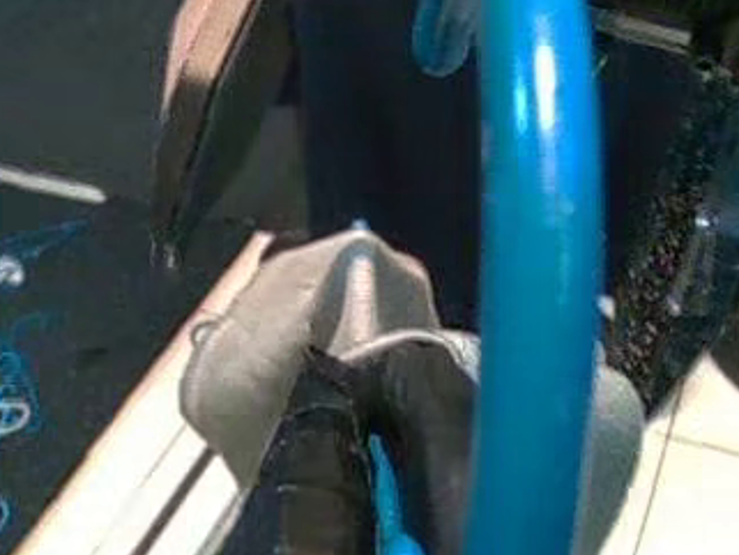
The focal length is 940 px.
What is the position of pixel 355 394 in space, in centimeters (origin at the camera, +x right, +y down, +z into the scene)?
(-0.1, 1.1, 8.9)

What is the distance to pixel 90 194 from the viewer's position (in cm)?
151.1

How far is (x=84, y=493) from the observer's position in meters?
1.083

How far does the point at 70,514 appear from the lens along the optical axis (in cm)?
106.4

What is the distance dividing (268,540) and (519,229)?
1.25 inches

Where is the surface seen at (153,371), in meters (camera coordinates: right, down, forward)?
(-0.289, 0.126, 1.220)

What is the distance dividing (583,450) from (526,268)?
11mm

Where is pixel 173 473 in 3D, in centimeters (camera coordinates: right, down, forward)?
(-23.7, 23.7, 110.5)

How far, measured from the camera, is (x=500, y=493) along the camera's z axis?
0.054 m

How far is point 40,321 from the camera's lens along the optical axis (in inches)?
50.80

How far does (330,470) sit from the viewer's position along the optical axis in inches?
2.96

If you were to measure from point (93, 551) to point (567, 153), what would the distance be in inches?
42.45

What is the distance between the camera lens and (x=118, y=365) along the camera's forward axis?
1229mm

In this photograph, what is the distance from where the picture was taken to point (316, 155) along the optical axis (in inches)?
35.70

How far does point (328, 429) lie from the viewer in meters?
0.082
